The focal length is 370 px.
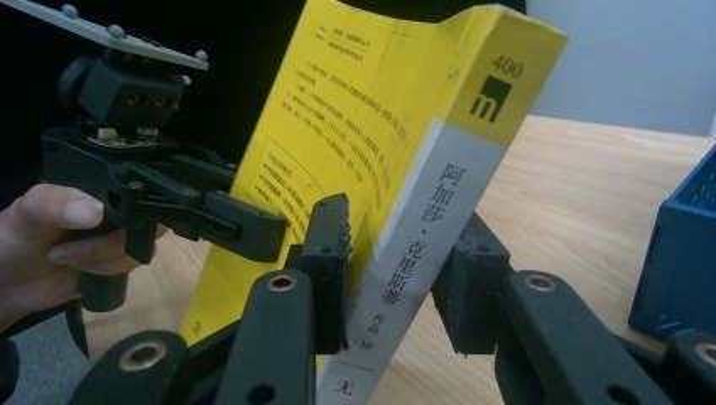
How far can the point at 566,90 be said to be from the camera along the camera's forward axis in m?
1.73

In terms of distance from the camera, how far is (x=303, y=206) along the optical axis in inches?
6.27

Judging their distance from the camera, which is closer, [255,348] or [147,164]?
[255,348]

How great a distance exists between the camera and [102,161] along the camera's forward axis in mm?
168

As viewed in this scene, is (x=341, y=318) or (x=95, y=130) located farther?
(x=95, y=130)

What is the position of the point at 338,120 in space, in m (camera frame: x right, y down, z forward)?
(-0.007, -0.030, 0.134)

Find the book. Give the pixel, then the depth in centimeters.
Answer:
[372, 108], 11.0 centimeters

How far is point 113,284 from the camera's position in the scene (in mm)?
222

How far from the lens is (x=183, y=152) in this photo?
231 mm

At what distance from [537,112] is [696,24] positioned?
0.66 metres

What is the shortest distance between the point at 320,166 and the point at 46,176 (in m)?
0.14

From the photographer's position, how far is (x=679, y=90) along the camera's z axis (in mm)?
1410

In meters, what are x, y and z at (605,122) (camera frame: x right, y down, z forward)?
(1.126, -0.362, 1.654)

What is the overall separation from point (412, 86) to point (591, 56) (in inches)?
75.09

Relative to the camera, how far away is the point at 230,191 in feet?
0.69

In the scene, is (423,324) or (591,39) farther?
(591,39)

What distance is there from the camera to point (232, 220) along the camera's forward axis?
16.8 cm

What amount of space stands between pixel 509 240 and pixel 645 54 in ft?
5.37
